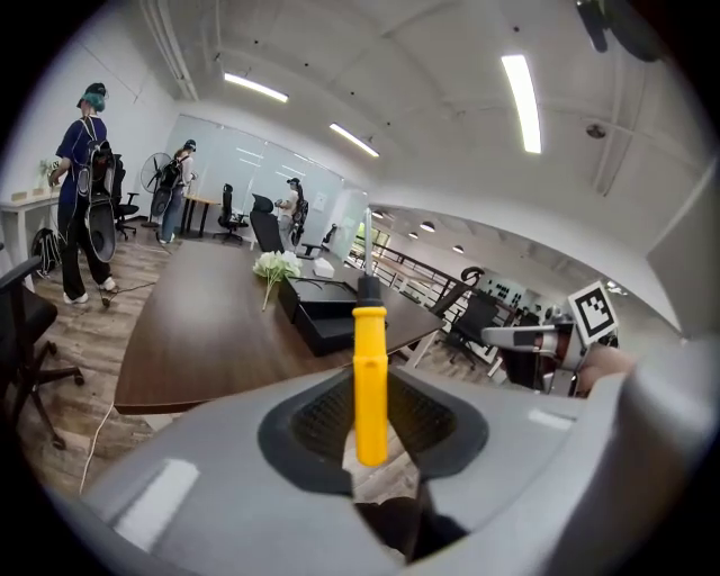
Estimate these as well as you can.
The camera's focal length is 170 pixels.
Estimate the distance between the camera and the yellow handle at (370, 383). Approximately 0.3 ft
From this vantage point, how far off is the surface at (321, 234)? Approximately 14.3 ft
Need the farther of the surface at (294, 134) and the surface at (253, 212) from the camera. The surface at (294, 134)
